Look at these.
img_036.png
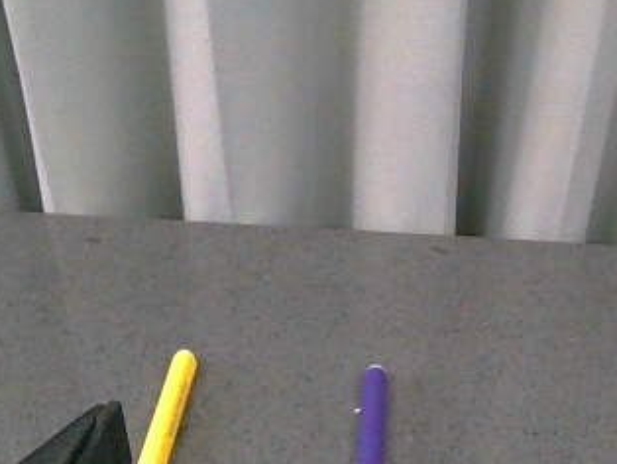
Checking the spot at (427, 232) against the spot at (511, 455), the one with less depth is the spot at (511, 455).
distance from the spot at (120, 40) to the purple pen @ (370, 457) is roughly 388 millimeters
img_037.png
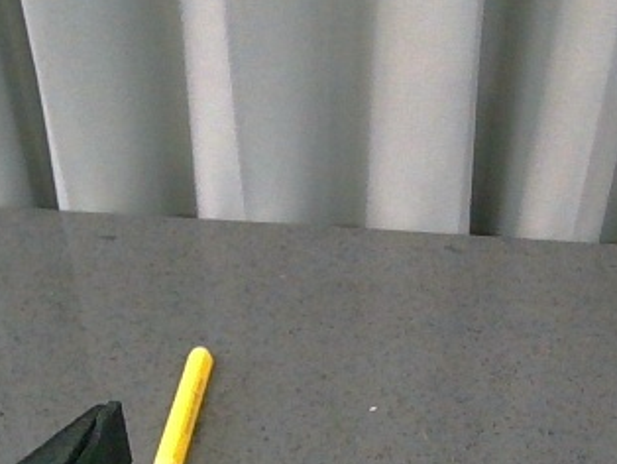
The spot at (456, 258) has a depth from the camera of 631 millimeters.
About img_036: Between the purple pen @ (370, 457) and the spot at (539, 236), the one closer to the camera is the purple pen @ (370, 457).
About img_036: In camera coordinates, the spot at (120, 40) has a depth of 633 millimeters.
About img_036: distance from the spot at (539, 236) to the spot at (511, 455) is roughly 271 millimeters
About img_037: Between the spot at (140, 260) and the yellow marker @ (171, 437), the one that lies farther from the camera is the spot at (140, 260).
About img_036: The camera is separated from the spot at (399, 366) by 507 millimeters.
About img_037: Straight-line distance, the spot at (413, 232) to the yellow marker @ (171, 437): 308 millimeters.
